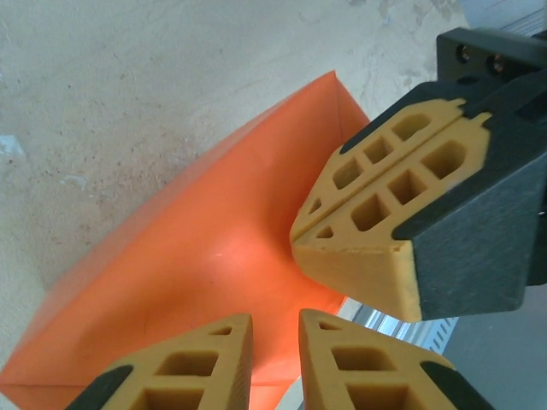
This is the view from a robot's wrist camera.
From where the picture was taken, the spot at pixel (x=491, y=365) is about 457 millimeters away.
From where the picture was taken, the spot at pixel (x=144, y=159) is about 240 millimeters away.
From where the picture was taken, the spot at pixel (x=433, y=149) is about 90 millimeters away.
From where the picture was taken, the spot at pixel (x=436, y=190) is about 81 millimeters away.
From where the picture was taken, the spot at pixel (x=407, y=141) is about 98 millimeters away.
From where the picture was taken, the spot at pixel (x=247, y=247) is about 94 millimeters away.
